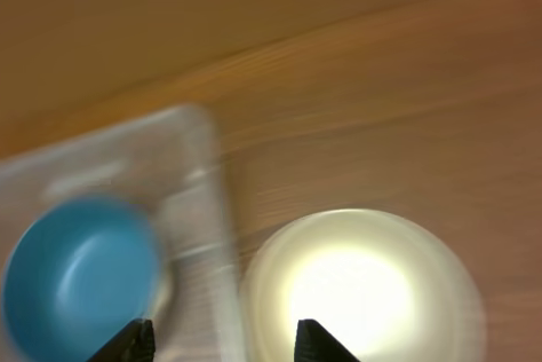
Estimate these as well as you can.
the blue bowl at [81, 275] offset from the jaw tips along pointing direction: 26.2 cm.
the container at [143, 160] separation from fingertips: 32.0 cm.
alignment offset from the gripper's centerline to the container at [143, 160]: Left 8.1 cm and down 5.0 cm.
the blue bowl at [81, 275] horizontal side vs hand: Left.
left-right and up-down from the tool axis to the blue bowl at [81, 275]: Left 14.9 cm and down 16.6 cm.
